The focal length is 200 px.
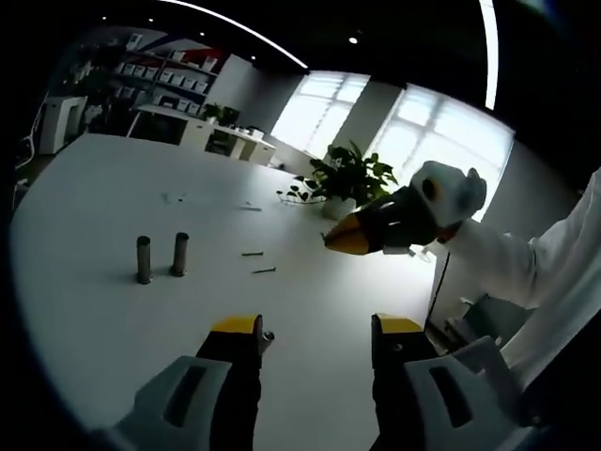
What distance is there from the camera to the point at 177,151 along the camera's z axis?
0.69m

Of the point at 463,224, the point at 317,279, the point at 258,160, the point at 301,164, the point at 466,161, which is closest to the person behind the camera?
the point at 463,224

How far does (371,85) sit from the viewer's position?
8.350 ft

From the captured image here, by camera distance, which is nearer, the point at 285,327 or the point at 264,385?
the point at 264,385

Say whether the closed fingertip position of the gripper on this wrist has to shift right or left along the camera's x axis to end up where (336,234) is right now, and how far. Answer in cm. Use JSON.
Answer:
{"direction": "right", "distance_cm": 2.4}

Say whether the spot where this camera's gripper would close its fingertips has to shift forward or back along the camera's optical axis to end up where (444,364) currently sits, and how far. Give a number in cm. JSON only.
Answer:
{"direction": "back", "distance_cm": 6.4}

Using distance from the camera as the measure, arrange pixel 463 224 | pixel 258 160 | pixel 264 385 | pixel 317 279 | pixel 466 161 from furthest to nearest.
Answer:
pixel 258 160
pixel 466 161
pixel 317 279
pixel 463 224
pixel 264 385

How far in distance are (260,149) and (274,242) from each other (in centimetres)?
309.1

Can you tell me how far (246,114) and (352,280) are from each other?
19.406 ft

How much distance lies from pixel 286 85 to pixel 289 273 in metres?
5.14

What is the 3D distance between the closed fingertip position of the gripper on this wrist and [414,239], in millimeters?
156

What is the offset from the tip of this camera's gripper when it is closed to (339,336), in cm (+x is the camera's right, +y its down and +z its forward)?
(4.1, 12.2, 18.6)

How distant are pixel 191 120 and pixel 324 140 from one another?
2.21 metres

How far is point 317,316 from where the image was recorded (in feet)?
1.07

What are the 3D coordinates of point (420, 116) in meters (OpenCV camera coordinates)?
(1.510, -1.604, 2.179)

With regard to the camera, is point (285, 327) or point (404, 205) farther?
point (285, 327)

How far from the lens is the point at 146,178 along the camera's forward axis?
0.39 metres

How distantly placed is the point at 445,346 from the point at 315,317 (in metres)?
2.21

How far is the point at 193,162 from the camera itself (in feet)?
2.21

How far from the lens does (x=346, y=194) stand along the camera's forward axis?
31.67 inches

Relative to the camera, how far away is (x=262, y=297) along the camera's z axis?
0.30 m

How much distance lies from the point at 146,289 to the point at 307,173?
133.50 inches

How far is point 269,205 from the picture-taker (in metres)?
0.67

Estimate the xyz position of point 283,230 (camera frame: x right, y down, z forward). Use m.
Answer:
(-0.083, 0.001, 0.554)

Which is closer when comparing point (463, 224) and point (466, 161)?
point (463, 224)

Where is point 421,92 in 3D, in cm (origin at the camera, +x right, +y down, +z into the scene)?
(160.8, -204.3, 211.8)

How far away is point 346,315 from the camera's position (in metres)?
0.36
